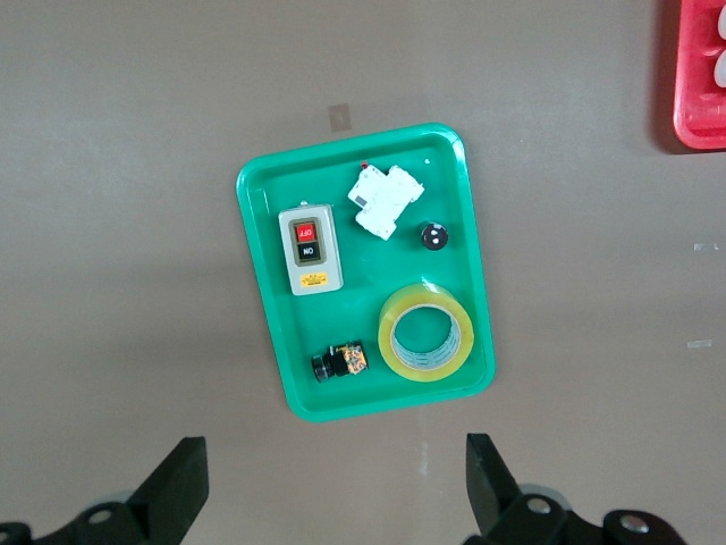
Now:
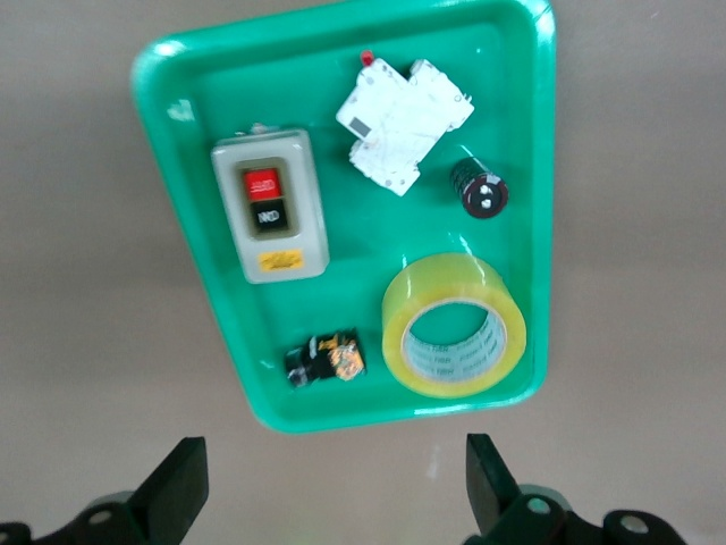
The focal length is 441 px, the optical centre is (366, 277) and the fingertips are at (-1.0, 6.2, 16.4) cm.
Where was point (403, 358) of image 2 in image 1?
[393, 350]
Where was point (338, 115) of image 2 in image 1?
[349, 194]
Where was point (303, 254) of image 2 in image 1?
[327, 275]
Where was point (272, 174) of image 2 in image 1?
[311, 227]
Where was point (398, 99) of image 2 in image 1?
[381, 185]
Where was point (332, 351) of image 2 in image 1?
[344, 352]
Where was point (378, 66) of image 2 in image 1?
[370, 168]
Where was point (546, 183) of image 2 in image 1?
[472, 230]
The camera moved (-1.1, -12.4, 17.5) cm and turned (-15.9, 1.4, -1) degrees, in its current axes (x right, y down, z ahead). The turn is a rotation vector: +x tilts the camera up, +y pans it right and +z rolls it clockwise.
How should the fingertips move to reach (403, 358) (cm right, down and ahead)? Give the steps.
In image 1: (393, 350)
Lens distortion: small
Corrected for the turn = (393, 350) rotated by (15.9, -1.4, 1) degrees = (382, 227)
Parallax in y = 227 - 358 = -131 px
Pixels from centre = 227 - 277 = -50 px
Depth = (focal length * move down - pixels from centre * move ahead) / parallax = (441 * (-12.4) - (-50) * 17.5) / (-131) = (-5468.4 - (-875)) / (-131) = -4593.4 / (-131) = 35.1 cm
Right of the camera = (x - centre x) * depth / focal length = (403 - 366) * 35.1 / 441 = 2.9 cm
Down from the camera = (y - centre y) * depth / focal length = (358 - 277) * 35.1 / 441 = 6.4 cm
From the fingertips = (right, down, depth) - fingertips = (2.9, 6.4, 35.1) - (-1.0, 6.2, 16.4) = (3.9, 0.2, 18.7) cm
Between the fingers? no
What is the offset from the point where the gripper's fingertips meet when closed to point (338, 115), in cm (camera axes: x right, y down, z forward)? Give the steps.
In image 1: (349, 194)
Lens distortion: small
Corrected for the turn = (349, 194) rotated by (15.9, -1.4, 1) degrees = (339, 56)
Parallax in y = 56 - 115 = -59 px
Pixels from centre = 56 - 277 = -221 px
Depth = (focal length * move down - pixels from centre * move ahead) / parallax = (441 * (-12.4) - (-221) * 17.5) / (-59) = (-5468.4 - (-3867.5)) / (-59) = -1600.9 / (-59) = 27.1 cm
Right of the camera = (x - centre x) * depth / focal length = (338 - 366) * 27.1 / 441 = -1.7 cm
Down from the camera = (y - centre y) * depth / focal length = (115 - 277) * 27.1 / 441 = -10.0 cm
From the fingertips = (right, down, depth) - fingertips = (-1.7, -10.0, 27.1) - (-1.0, 6.2, 16.4) = (-0.7, -16.2, 10.7) cm
Between the fingers? no
